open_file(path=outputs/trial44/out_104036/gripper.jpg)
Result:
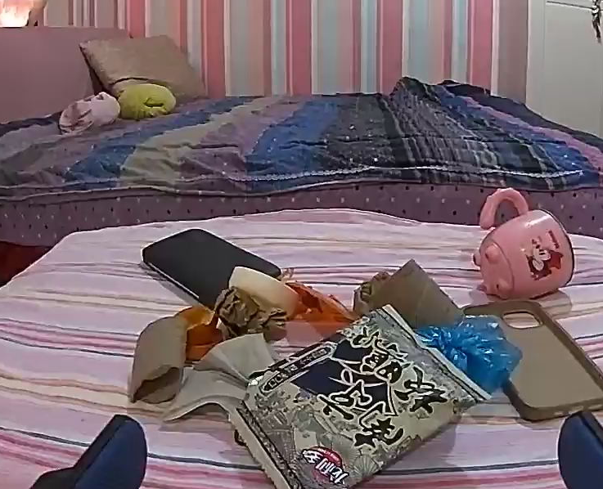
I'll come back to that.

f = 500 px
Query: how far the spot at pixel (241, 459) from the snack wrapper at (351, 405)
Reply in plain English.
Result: ~0.07 meters
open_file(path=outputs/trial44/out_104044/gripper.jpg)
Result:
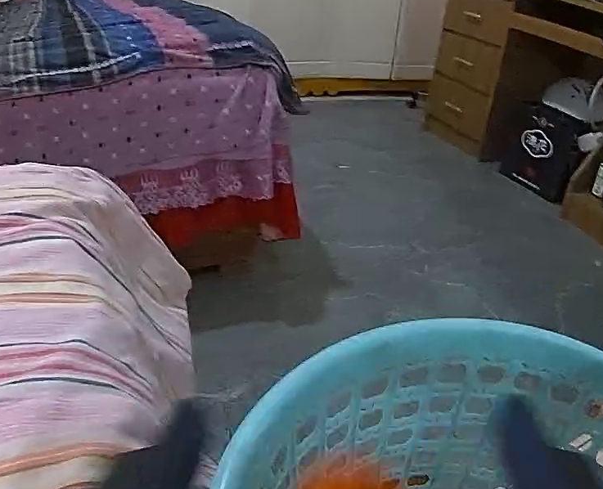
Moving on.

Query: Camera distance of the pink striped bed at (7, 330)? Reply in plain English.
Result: It's 0.23 meters away.
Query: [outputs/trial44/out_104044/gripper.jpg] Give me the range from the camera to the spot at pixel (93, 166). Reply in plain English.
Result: I'd say 0.82 meters.
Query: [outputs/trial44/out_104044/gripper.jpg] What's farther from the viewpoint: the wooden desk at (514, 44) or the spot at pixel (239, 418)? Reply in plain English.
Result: It would be the wooden desk at (514, 44).
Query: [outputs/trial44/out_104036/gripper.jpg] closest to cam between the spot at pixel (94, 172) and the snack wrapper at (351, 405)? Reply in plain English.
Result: Closer: the snack wrapper at (351, 405)
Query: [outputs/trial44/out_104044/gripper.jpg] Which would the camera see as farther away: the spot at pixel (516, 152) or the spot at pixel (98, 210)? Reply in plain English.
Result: Probably the spot at pixel (516, 152).
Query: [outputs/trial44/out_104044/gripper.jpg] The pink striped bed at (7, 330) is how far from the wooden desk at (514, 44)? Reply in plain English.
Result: Roughly 1.87 meters.
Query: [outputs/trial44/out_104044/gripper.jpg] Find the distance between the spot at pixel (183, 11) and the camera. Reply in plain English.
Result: Roughly 1.09 meters.
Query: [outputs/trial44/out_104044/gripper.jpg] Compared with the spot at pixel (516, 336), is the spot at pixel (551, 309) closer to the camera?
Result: no
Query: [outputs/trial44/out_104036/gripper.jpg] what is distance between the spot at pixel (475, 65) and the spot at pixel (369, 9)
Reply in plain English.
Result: approx 0.70 meters
